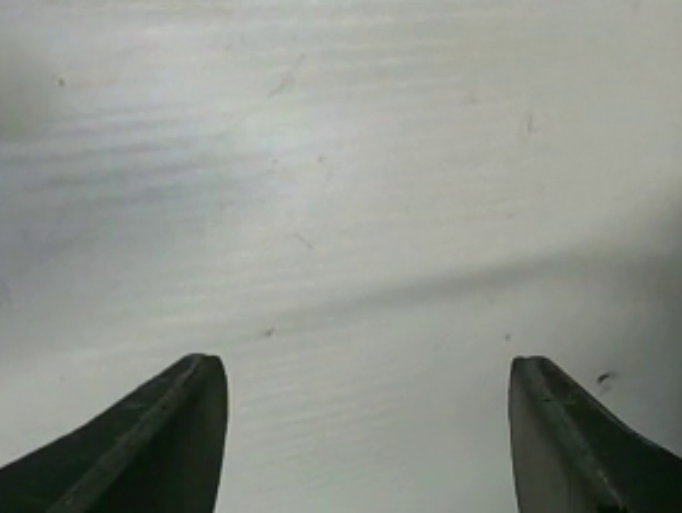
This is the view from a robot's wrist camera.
what depth is point column 451, row 262 at
Answer in centimeters. A rough figure will do. Number only.
23

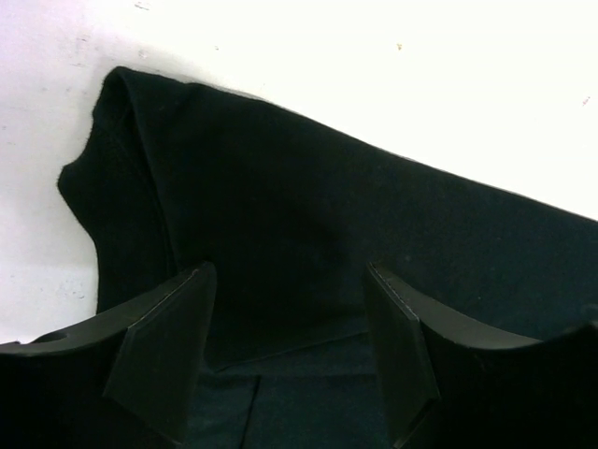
what depth is point column 67, row 328 at
Answer in centimeters. A rough figure will do. Number only.
8

